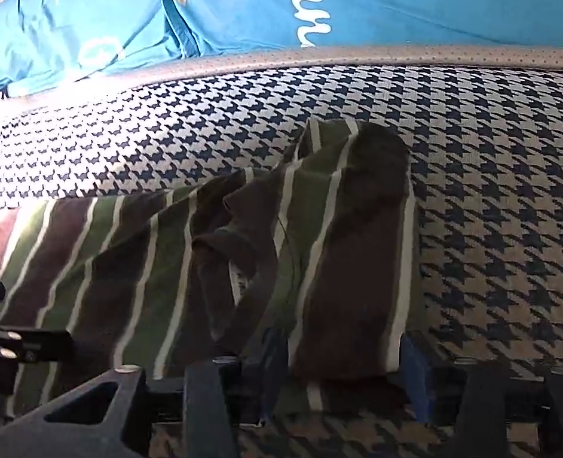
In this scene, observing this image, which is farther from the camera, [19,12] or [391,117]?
[19,12]

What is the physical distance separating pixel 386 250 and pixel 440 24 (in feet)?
1.01

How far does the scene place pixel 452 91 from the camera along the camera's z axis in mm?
354

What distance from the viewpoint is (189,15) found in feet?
1.53

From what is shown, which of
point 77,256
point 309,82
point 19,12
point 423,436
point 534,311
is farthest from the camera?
point 19,12

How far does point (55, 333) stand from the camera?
21.4 cm

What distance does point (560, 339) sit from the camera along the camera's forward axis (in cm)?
18.4

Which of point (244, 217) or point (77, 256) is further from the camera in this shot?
point (77, 256)

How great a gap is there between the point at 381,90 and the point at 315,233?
0.20 m

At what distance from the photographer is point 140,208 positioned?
0.31 m

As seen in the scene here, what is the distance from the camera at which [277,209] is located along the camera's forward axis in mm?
247

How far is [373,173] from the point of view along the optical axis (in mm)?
253

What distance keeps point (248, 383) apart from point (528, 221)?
0.22 m

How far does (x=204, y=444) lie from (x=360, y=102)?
13.38 inches

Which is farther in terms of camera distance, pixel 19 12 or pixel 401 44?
pixel 19 12

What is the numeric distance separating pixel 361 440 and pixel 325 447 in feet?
0.05

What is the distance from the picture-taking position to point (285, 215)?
0.804 feet

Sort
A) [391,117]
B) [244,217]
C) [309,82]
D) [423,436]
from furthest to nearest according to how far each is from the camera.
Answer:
[309,82] > [391,117] > [244,217] > [423,436]

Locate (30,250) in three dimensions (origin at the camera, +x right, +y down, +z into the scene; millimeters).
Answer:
(-204, 16, 318)

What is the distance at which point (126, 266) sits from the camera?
0.913ft

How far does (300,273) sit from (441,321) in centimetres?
7.5

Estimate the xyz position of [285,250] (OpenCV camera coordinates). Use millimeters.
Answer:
(2, 11, 233)

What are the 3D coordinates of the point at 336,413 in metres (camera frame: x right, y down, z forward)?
(0.023, 0.082, 0.186)
